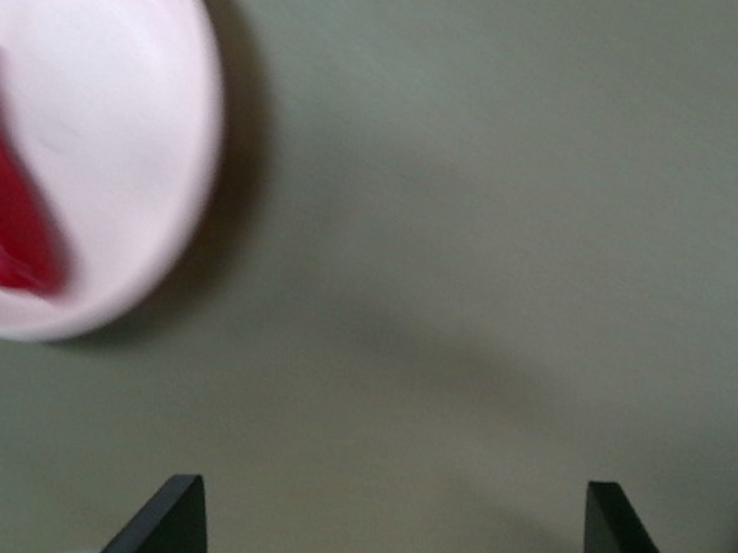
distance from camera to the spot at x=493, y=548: 0.252 m.
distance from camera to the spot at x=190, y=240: 0.291 m.
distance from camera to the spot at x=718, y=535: 0.224 m.
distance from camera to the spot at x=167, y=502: 0.140 m.
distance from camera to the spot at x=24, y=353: 0.325 m.
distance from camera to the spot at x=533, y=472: 0.245 m.
